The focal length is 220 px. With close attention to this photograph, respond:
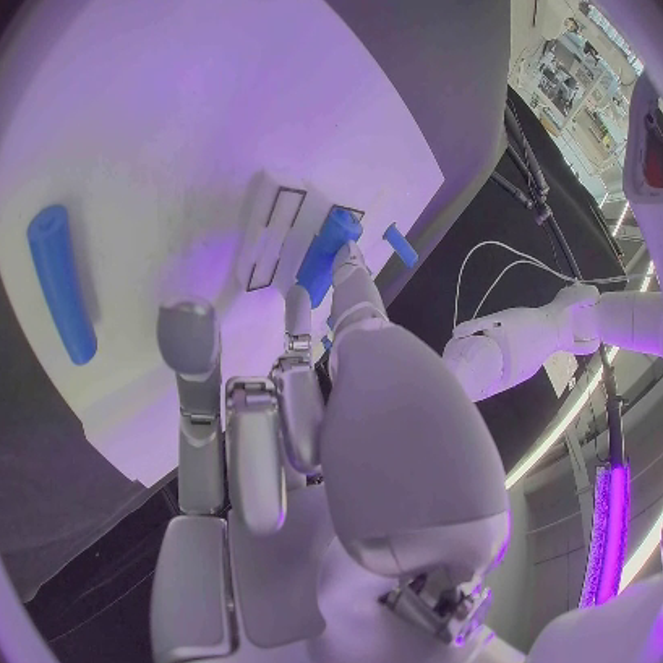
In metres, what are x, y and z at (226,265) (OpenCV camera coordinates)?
(-0.057, -0.030, 0.111)

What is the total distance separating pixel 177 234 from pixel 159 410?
130 mm

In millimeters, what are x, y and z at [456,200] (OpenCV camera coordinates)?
(267, -234, 400)

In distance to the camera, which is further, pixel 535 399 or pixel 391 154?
pixel 535 399

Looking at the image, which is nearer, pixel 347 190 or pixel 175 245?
pixel 175 245

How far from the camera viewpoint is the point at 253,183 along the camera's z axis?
90 millimetres

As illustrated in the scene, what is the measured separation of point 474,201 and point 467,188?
222 millimetres

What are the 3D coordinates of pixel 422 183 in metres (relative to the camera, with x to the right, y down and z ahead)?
(0.103, -0.139, 0.222)

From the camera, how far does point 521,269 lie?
1.902 feet

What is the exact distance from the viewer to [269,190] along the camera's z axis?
92 millimetres

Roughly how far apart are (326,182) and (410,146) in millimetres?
91

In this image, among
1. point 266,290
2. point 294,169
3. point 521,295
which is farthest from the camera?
point 521,295

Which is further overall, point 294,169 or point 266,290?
point 266,290

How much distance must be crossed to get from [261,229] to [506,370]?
376 mm

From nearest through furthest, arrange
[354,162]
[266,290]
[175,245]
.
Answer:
[175,245] < [354,162] < [266,290]

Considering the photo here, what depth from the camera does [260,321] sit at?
18.0cm

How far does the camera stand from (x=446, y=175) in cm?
25.8

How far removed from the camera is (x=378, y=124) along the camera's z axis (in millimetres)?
113

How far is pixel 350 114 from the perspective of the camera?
96 mm

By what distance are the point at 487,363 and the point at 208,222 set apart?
0.360 m

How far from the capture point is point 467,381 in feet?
0.938

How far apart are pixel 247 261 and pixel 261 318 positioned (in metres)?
0.069

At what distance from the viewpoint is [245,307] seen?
0.150 metres
